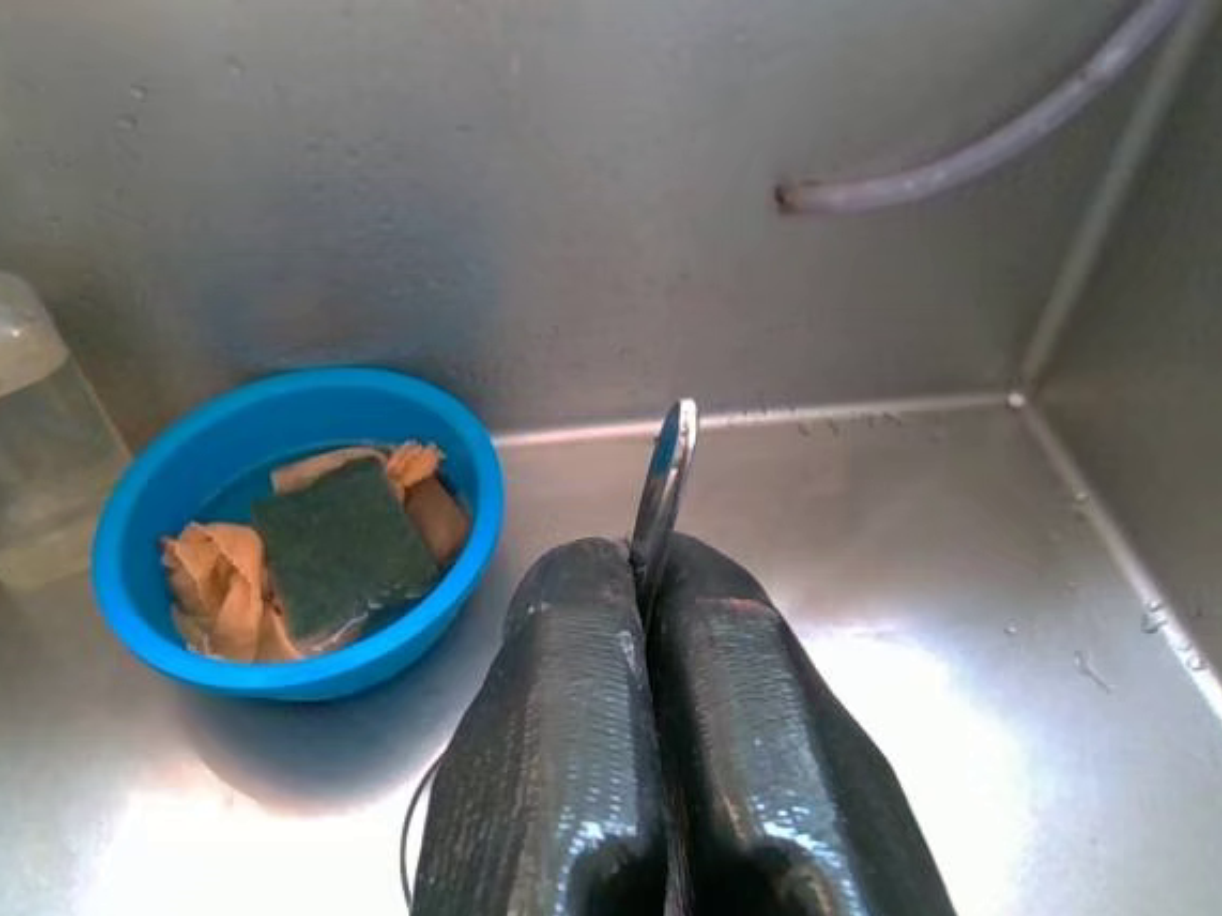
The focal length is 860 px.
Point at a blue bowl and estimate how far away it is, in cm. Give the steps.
Position in the image: (204, 469)
Edge pixels: (97, 533), (499, 533)
Size in the image = 499 - 97 = 402 px
Physical size ≈ 16.3 cm
Depth = focal length · physical size / size in the image = 860 · 16.3 / 402 = 34.9 cm
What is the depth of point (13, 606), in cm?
37.8
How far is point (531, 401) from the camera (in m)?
0.42
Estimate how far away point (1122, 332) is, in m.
0.36
